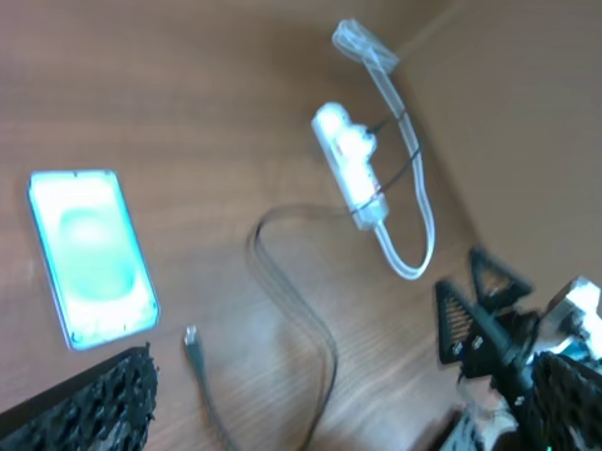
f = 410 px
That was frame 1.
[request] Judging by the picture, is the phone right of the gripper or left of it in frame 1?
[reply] Left
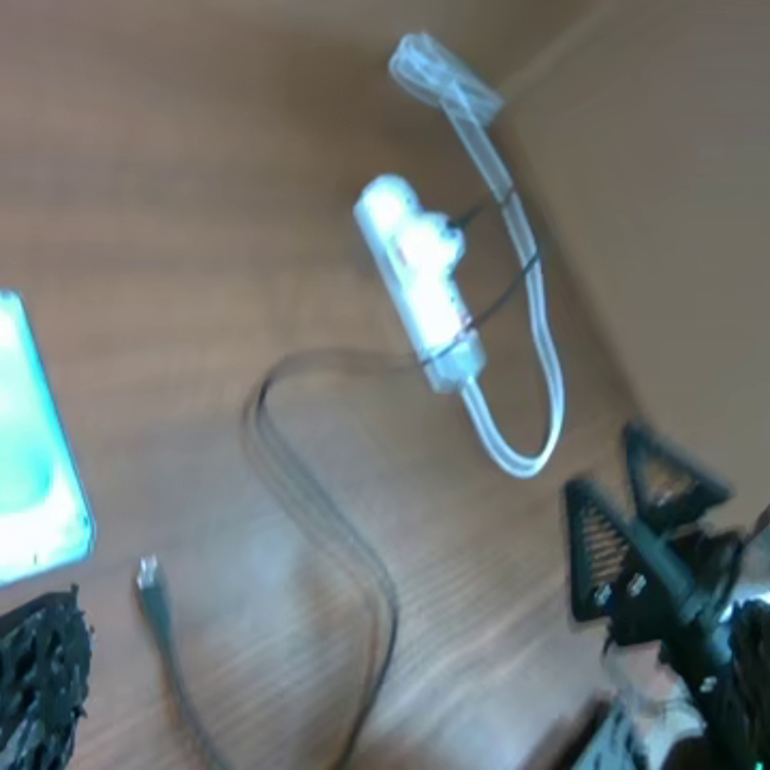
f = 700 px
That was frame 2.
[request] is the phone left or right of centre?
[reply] Left
